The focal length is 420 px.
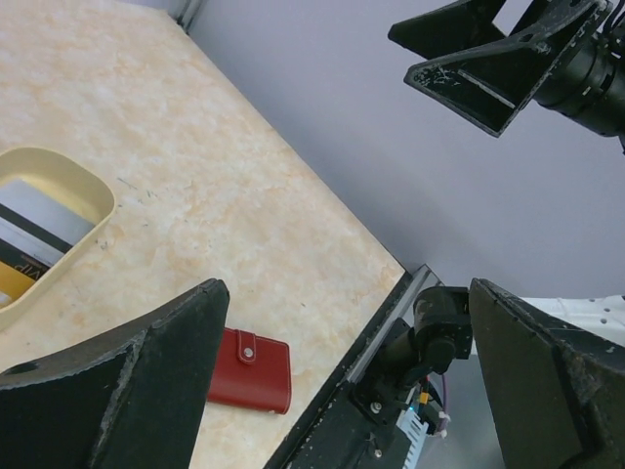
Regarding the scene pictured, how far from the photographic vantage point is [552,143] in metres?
0.659

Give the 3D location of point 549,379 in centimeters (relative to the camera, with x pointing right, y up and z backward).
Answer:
(5.1, -3.1, -8.7)

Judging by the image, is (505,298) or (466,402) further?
(466,402)

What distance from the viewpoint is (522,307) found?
10.9 centimetres

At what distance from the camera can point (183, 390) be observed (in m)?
0.114

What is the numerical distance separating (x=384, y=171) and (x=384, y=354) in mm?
386

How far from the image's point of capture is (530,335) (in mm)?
96

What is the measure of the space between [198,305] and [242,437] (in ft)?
1.062

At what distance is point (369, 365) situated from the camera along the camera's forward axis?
55.6 cm

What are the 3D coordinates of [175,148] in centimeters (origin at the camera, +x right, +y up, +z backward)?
(-19.1, 12.1, -60.9)

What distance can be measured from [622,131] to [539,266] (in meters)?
0.453

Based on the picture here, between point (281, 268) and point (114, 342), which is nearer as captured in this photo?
point (114, 342)

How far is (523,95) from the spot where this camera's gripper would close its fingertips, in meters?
0.219

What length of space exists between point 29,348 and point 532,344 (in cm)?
37.5

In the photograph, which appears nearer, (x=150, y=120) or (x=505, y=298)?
(x=505, y=298)

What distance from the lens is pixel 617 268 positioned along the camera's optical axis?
0.667 metres

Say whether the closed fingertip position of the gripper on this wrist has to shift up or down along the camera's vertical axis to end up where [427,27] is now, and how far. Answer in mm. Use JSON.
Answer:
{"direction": "up", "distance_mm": 196}

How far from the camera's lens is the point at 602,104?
315 millimetres

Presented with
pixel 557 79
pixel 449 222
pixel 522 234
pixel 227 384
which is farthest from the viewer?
pixel 449 222

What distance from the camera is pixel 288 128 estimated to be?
0.882 meters

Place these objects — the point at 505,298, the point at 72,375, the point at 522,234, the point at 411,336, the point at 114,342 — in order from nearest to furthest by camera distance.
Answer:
the point at 72,375
the point at 114,342
the point at 505,298
the point at 411,336
the point at 522,234

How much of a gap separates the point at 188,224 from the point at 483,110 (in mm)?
370

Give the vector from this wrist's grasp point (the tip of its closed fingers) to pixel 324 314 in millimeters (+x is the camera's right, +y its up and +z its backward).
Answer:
(5, -89, -428)

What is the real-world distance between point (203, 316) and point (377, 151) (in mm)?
722

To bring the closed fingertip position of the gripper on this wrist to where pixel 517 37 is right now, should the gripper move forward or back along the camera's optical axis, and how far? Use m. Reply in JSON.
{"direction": "forward", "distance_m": 0.113}

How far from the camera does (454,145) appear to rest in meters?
0.738

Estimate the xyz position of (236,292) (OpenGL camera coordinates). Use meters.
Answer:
(-0.088, -0.069, -0.508)
